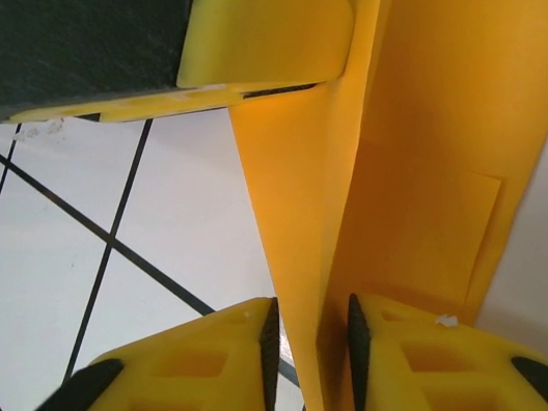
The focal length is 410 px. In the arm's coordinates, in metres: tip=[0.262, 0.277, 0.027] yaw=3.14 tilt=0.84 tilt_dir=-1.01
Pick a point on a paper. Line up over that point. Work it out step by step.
Paper: pixel (441, 120)
Where the gripper would land: (314, 317)
Error right in the picture ≈ 0.029 m
Error up in the picture ≈ 0.045 m
Picture right, in the arm's axes = (cos(yaw), sin(yaw)) = (cos(3.14), sin(3.14)) = (-1.000, 0.002)
Picture up, in the arm's axes = (-sin(yaw), cos(yaw)) = (-0.002, -1.000)
Move = error right × picture right + error up × picture up = 0.029 × (-1.000, 0.002) + 0.045 × (-0.002, -1.000) = (-0.029, -0.045) m
Target = tip + move = (0.262, 0.277) + (-0.029, -0.045) = (0.233, 0.232) m
Distance to move = √((-0.029)² + (-0.045)²) = 0.054 m
Lined up already (within 0.02 m)? 0.054 ≥ 0.02, so no
